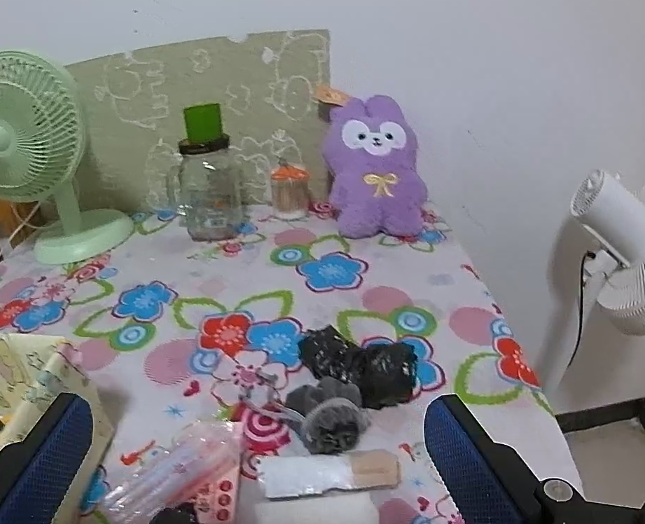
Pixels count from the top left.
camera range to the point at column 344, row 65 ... 62.6 centimeters
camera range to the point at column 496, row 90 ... 64.5 centimeters
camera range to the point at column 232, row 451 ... 26.1 centimeters
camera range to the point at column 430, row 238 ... 58.8 centimeters
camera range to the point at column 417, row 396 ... 33.4 centimeters
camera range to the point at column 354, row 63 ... 62.5 centimeters
